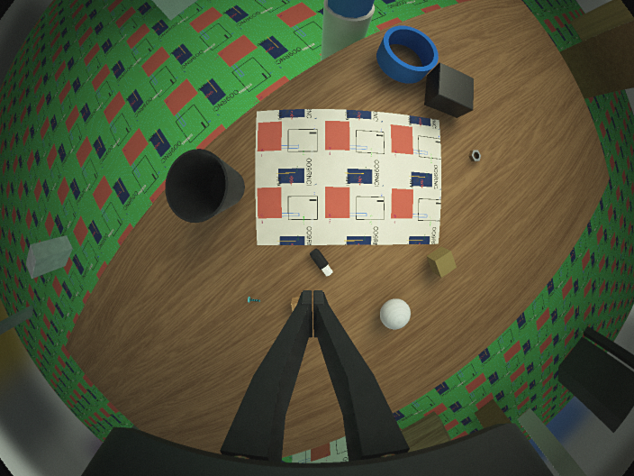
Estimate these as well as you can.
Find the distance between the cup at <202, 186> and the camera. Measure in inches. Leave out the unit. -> 12.6
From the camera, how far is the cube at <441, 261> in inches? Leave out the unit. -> 13.4
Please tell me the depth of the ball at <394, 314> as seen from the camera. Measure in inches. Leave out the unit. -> 13.4
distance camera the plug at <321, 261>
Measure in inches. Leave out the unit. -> 14.1
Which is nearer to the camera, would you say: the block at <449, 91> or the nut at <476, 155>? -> block
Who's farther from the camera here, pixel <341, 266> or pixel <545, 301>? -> pixel <545, 301>
